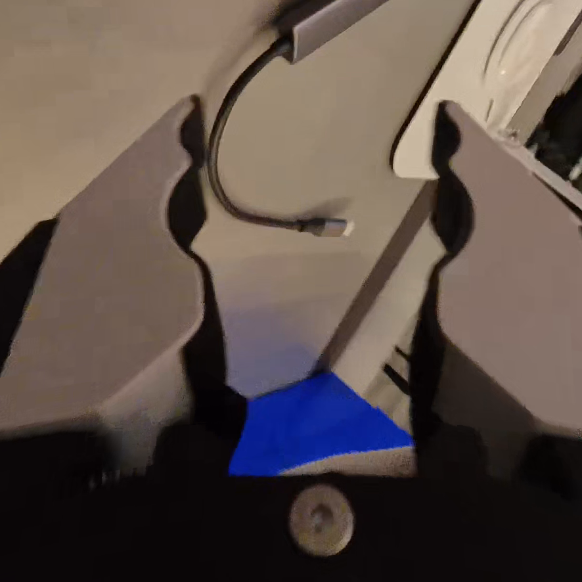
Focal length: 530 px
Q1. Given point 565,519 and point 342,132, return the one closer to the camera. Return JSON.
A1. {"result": "point 565,519"}

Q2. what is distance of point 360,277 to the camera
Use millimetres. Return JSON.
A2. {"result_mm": 420}

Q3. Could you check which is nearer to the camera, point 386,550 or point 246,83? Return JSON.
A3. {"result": "point 386,550"}

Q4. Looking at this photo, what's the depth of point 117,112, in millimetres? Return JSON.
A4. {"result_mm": 166}

